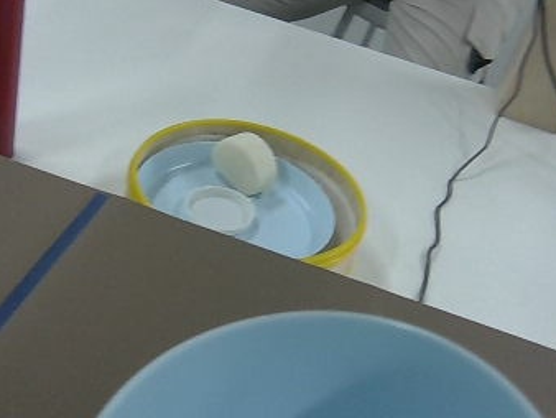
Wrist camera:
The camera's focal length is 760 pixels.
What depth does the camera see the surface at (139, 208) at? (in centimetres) The surface at (139, 208) lies at roughly 54.8 centimetres from the camera.
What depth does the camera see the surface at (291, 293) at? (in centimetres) The surface at (291, 293) lies at roughly 51.2 centimetres from the camera.
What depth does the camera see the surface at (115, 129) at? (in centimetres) The surface at (115, 129) lies at roughly 82.7 centimetres from the camera.
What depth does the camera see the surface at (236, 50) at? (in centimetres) The surface at (236, 50) lies at roughly 105.3 centimetres from the camera.
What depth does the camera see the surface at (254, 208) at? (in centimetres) The surface at (254, 208) lies at roughly 71.1 centimetres from the camera.
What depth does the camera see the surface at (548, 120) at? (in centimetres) The surface at (548, 120) lies at roughly 106.9 centimetres from the camera.
